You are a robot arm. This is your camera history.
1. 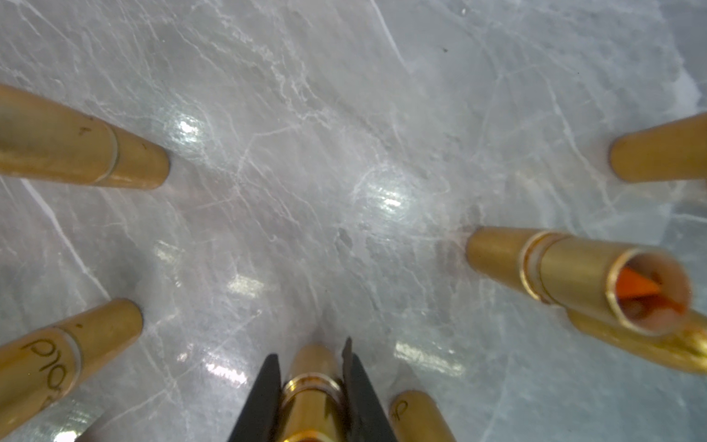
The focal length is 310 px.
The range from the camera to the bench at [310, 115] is 120 mm.
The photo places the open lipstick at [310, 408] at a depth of 73 mm.
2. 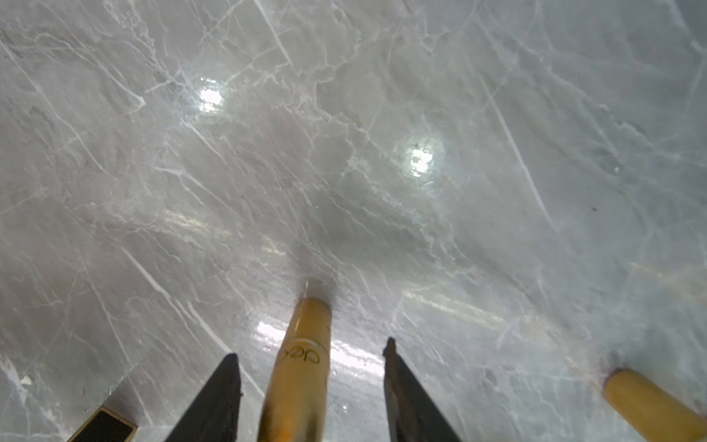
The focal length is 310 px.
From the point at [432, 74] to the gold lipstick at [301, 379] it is 118 mm.
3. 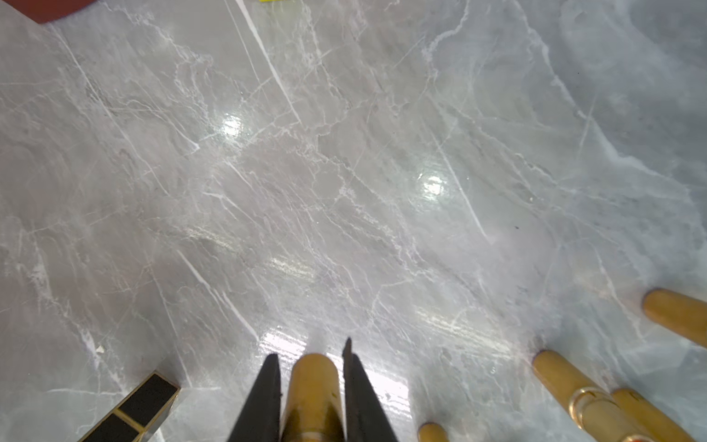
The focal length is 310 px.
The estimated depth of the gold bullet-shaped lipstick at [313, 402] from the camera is 91 mm.
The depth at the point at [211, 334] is 203 mm.
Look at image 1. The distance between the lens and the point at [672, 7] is 134 mm.
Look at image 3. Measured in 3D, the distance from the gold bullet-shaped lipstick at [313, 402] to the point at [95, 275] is 203 mm.
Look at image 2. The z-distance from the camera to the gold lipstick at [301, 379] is 96 mm.
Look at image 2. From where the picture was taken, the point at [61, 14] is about 118 mm away.
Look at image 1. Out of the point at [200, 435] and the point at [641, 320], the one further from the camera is the point at [200, 435].
